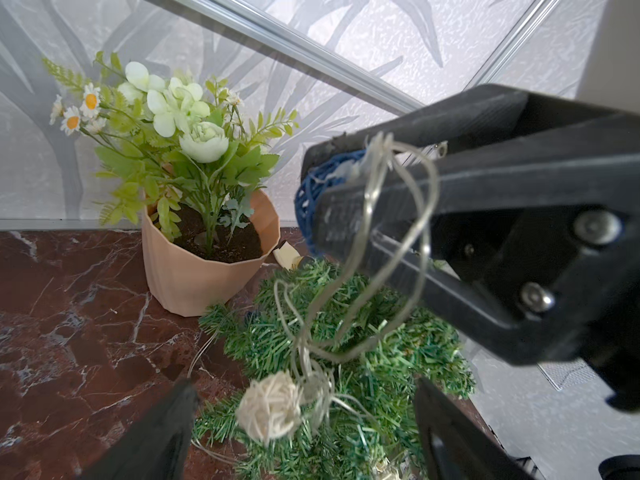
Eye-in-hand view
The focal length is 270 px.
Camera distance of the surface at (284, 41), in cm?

40.3 cm

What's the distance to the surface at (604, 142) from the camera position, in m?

0.062 m

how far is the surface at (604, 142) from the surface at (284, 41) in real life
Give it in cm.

44.5 cm

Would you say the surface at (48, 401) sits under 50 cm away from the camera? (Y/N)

Y

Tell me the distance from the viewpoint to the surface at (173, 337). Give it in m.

0.422 m

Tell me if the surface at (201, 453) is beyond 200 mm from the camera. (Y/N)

Y

